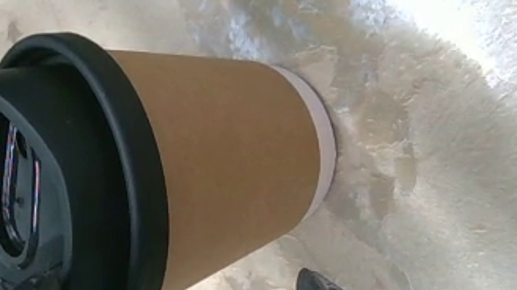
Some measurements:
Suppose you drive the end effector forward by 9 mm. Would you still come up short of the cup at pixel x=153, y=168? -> Yes
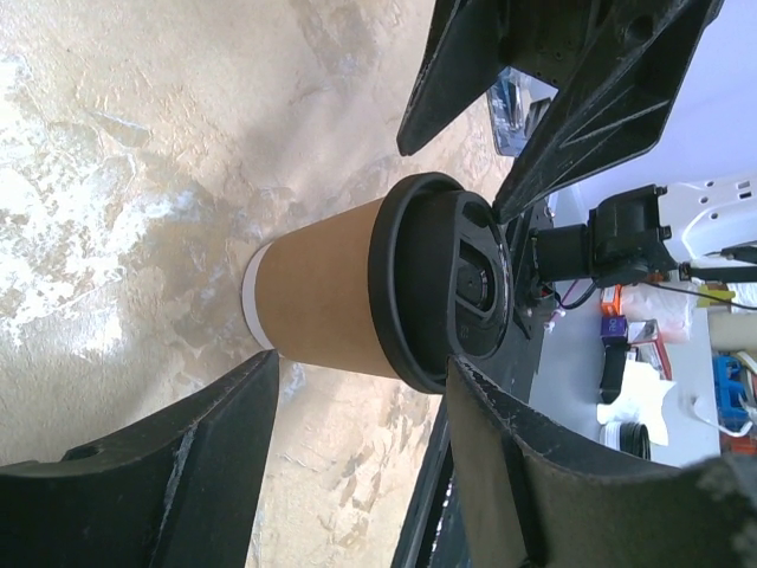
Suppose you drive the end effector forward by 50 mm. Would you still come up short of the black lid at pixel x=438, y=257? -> No
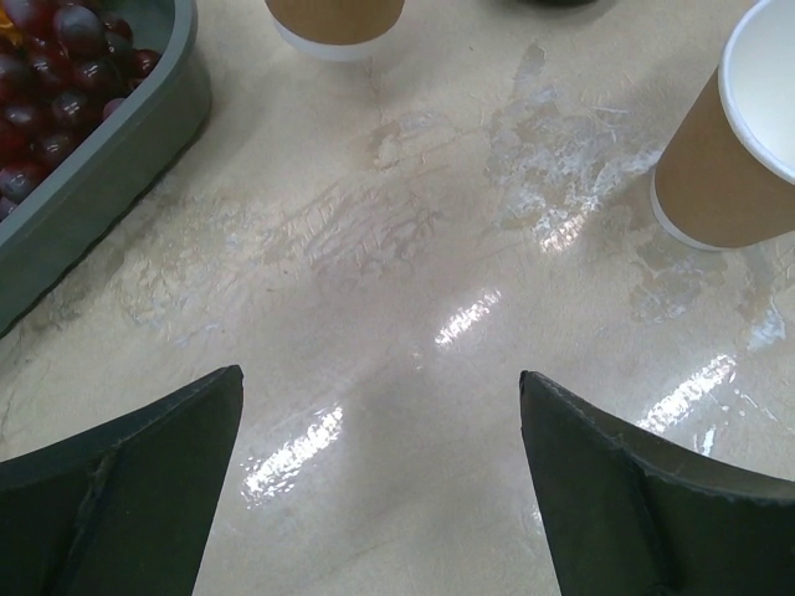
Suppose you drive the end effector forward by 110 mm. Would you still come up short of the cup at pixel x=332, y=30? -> Yes
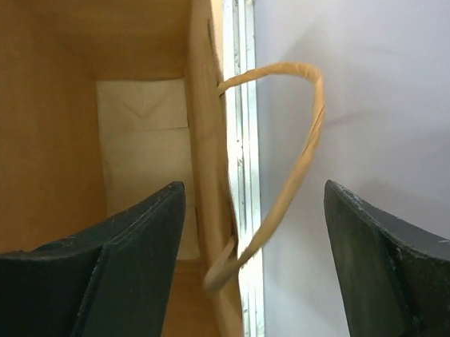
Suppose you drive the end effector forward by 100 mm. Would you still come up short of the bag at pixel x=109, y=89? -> Yes
